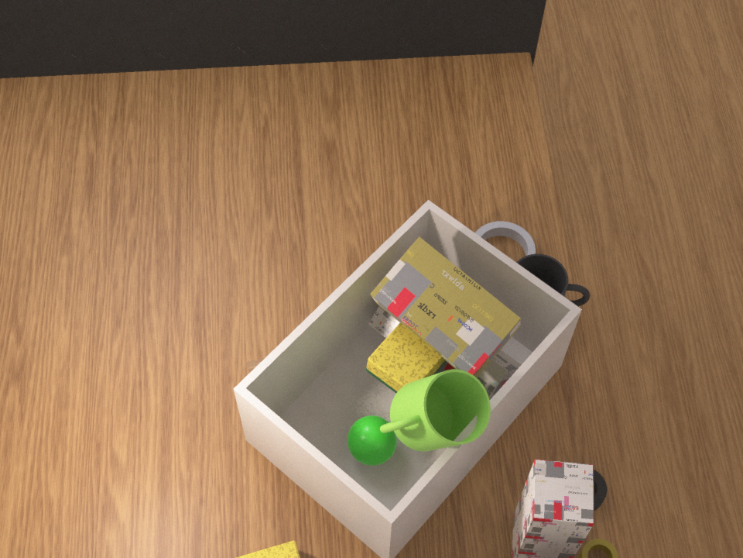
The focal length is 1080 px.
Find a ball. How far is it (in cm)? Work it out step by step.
Location: (371, 441)
Opposite edges: (359, 419), (384, 462)
Size in pixels = √((384 − 359)² + (462 − 419)²) = 50 px
True size ≈ 6.5 cm
Depth = focal length × true size / size in pixels = 1080 × 6.5 / 50 = 140.4 cm
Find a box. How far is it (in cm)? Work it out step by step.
Location: (446, 308)
Opposite edges: (394, 265), (498, 351)
Size in pixels = √((498 − 394)² + (351 − 265)²) = 135 px
True size ≈ 17.3 cm
Depth = focal length × true size / size in pixels = 1080 × 17.3 / 135 = 138.4 cm
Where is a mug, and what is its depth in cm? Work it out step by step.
Location: (443, 408)
Opposite edges: (390, 420), (488, 400)
Size in pixels = √((488 − 390)² + (420 − 400)²) = 100 px
True size ≈ 12.6 cm
Depth = focal length × true size / size in pixels = 1080 × 12.6 / 100 = 136.1 cm
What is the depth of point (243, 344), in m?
1.57
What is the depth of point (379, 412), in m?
1.52
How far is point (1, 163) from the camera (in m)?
1.73
